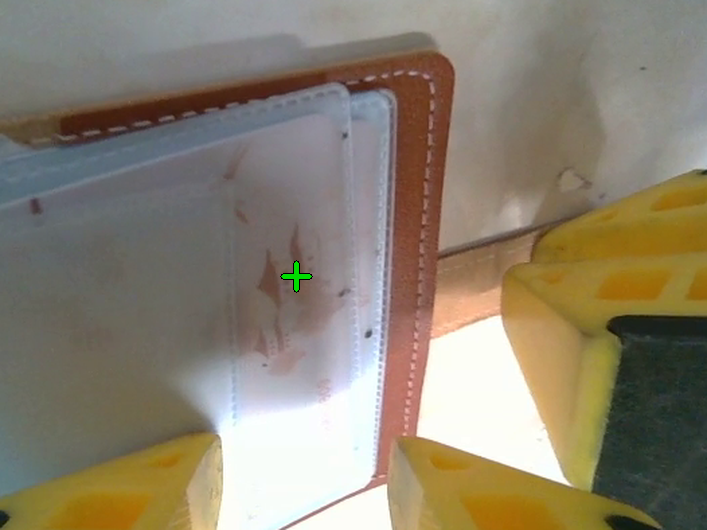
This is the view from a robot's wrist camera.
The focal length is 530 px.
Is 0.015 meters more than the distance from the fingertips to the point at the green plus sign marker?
no
